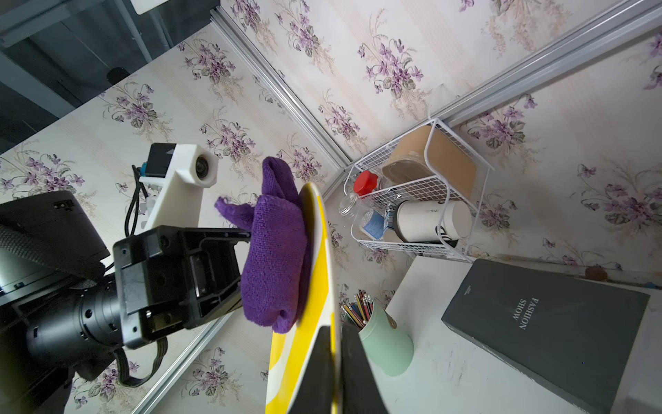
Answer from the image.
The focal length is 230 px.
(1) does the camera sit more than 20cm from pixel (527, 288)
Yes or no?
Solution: Yes.
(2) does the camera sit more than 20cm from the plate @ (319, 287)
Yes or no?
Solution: No.
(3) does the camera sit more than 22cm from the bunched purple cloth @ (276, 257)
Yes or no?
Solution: No.
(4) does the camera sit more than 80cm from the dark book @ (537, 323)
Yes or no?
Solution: No.
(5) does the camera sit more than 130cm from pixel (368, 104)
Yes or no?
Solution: No.
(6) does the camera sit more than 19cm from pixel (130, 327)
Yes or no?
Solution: No.
